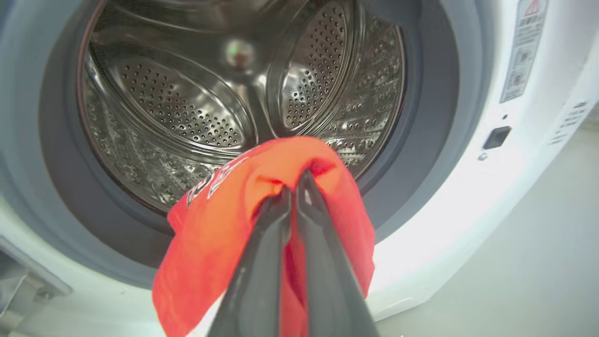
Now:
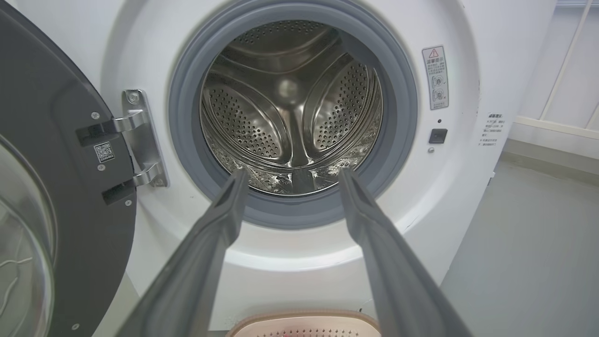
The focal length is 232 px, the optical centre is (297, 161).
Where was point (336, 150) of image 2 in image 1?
[311, 126]
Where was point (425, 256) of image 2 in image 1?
[446, 264]
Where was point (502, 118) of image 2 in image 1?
[585, 106]
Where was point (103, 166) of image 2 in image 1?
out of view
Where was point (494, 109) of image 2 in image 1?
[583, 96]
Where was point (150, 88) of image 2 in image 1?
out of view
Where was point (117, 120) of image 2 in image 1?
out of view
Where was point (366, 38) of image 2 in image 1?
out of view
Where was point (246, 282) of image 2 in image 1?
out of view
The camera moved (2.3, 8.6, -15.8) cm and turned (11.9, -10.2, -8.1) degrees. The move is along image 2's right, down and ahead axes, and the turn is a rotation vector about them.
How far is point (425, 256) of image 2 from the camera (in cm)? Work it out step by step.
In image 1: (446, 264)
Lens distortion: small
Without the rotation = (446, 264) rotated by (-11.9, 10.2, 8.1) degrees = (517, 383)
Shift in y = 383 - 256 = 127 px
Pixels from centre = 383 - 161 = 222 px
Depth = (focal length * move down - pixels from centre * move ahead) / shift = (232 * 8.6 - 222 * (-15.8)) / 127 = (1995.2 - (-3507.6)) / 127 = 5502.8 / 127 = 43.3 cm
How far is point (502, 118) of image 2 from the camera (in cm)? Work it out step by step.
In image 1: (585, 106)
Lens distortion: too large to triangulate
Estimated depth ~ 30.9 cm
